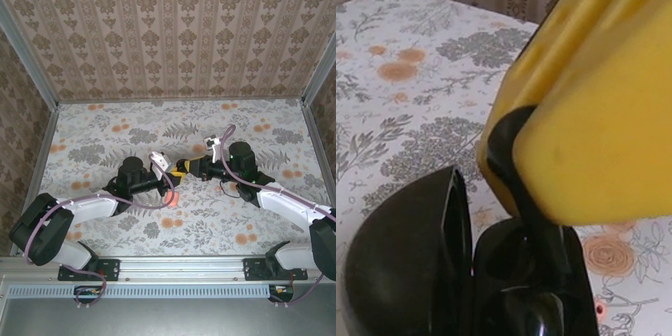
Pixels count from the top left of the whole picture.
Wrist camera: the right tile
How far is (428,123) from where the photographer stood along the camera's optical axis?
45.1cm

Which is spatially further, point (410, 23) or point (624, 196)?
point (410, 23)

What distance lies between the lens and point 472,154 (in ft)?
1.373

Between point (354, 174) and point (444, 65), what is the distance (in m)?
0.202

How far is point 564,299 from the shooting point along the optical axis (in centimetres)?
8.0

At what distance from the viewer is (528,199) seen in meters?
0.079

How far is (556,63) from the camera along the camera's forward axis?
0.090 metres

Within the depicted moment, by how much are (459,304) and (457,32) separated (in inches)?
22.55

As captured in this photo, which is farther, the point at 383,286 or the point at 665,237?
the point at 665,237

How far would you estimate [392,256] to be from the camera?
0.069 metres

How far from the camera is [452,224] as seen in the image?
0.279 ft

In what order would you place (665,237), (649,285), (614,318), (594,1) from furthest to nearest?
1. (665,237)
2. (649,285)
3. (614,318)
4. (594,1)

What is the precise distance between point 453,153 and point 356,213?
9.9 centimetres

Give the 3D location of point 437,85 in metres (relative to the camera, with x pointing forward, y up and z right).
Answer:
(0.507, 0.082, -0.066)

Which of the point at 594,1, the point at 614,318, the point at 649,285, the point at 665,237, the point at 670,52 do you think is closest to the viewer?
the point at 670,52

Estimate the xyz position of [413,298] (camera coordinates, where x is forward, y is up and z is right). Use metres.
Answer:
(0.063, -0.017, -0.012)

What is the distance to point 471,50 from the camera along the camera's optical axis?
0.579 meters

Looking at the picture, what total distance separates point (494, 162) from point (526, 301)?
0.024 meters

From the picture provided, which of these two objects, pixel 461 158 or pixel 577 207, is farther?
pixel 461 158

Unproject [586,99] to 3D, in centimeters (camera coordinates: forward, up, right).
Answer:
(6.3, 0.9, 1.1)

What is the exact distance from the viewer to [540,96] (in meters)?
0.088

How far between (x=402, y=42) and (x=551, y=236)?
53.8 cm

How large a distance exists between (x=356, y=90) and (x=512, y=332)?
456 mm
